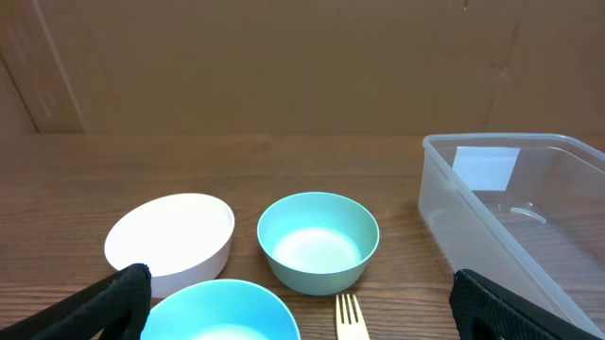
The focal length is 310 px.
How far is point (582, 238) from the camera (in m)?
0.35
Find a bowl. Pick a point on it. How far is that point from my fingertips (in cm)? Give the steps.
Where the fingertips would meet: pixel (300, 279), depth ≈ 9.5 cm
Bowl: pixel (318, 230), depth ≈ 35.6 cm
Forward = object depth − fingertip depth = 35.6 − 9.5 = 26.1 cm
Right of the fingertips ≈ 1.7 cm
Down from the fingertips ≈ 3.5 cm
Straight-line distance = √(forward² + right² + down²) = √(26.1² + 1.7² + 3.5²) = 26.4 cm
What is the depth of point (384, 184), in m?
0.46
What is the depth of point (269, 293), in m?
0.23
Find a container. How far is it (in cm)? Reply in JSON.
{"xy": [511, 203], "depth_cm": 41.0}
